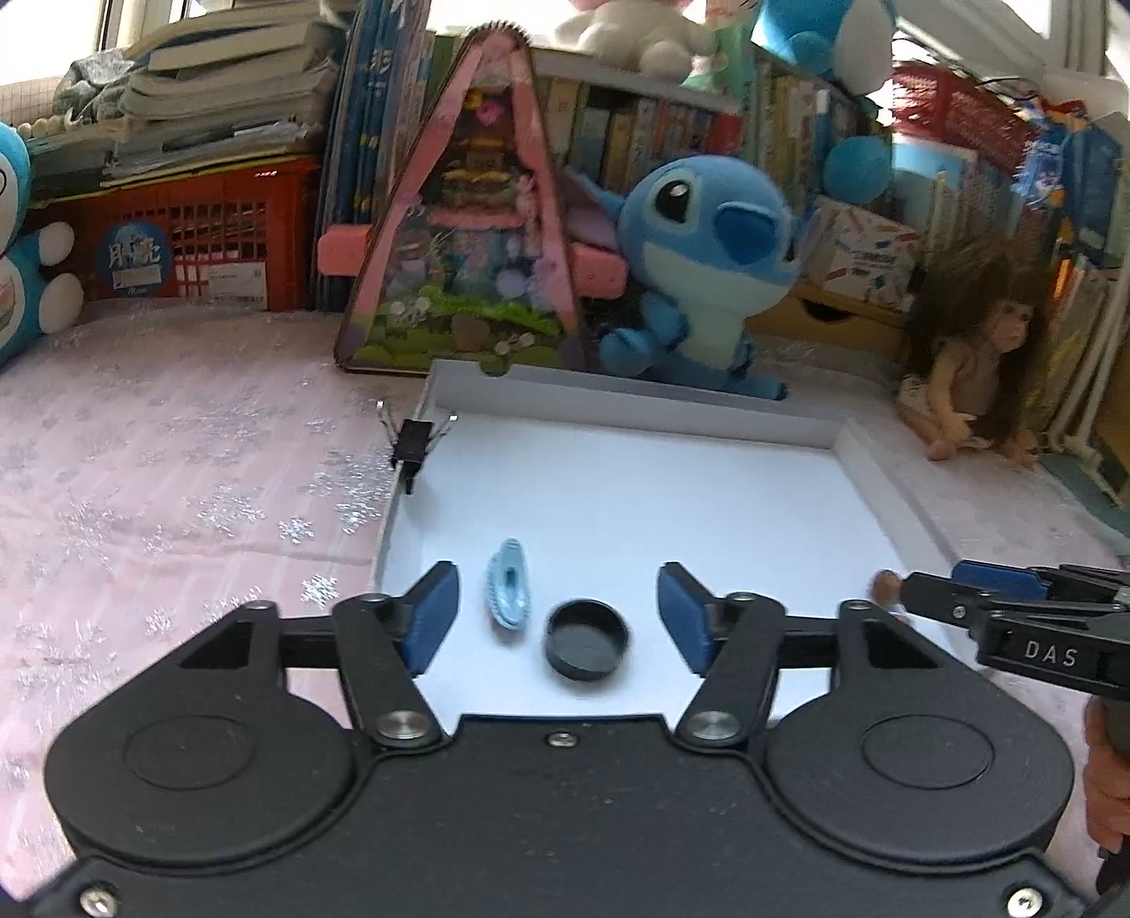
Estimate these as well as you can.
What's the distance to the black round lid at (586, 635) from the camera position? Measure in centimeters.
About 20.1 centimeters
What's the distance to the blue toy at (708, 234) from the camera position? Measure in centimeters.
About 33.4 centimeters
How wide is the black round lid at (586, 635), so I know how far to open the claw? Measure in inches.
About 1.3 inches
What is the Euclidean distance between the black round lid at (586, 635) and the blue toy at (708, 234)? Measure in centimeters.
About 27.4 centimeters
